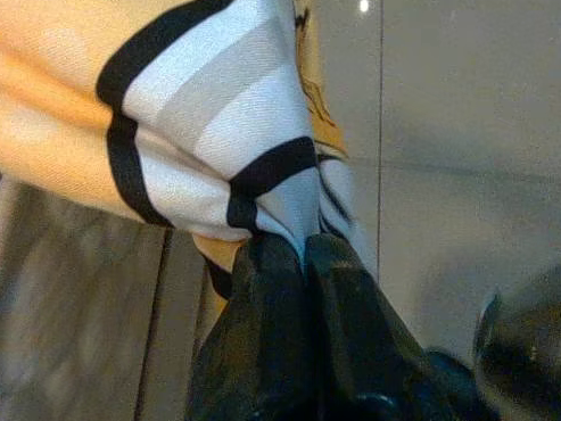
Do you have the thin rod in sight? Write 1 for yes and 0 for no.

0

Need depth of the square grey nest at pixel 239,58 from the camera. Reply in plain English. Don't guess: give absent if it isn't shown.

absent

What's the distance from my viewpoint to point 121,272? Reply in plain English.

Around 30.3 centimetres.

